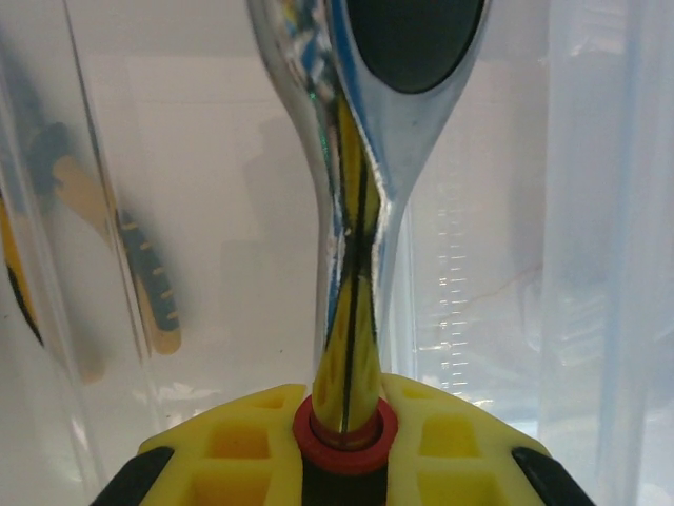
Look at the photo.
Q1. Depth of the pliers at [147, 290] from the viewer? In inches, please.
A1. Around 6.7 in.

Q2. What distance separates the spot at pixel [625, 351] from the camera? In inches, please.
A2. Around 7.3 in.

Q3. So is the chrome wrench at [353, 264] further from the camera than 1 in, would you say? Reply YES or NO.
A3. YES.

Q4. Estimate depth: the spot at pixel [206, 216]. In inches, please.
A4. Around 6.5 in.

